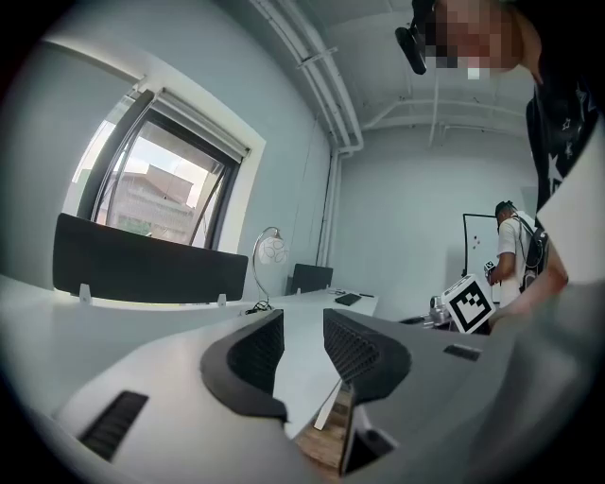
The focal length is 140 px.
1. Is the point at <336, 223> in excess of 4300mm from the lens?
Nope
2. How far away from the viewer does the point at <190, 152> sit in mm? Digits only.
690
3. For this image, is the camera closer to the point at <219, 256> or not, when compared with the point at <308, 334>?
Nope
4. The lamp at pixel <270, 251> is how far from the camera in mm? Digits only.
558
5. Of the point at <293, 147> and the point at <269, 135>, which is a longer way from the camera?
point at <293, 147>
